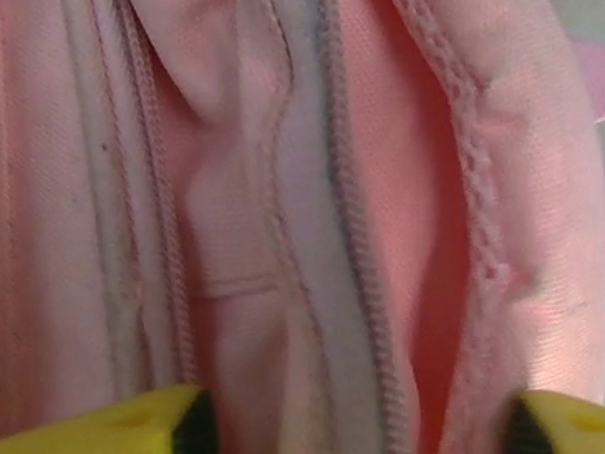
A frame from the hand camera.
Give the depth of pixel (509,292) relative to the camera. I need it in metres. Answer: 0.085 m
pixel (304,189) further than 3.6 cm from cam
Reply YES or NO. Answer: YES
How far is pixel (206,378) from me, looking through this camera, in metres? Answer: 0.099 m
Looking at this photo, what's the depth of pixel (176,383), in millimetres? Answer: 97 mm
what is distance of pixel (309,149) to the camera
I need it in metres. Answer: 0.084 m
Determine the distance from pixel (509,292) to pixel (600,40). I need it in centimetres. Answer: 18.5 cm
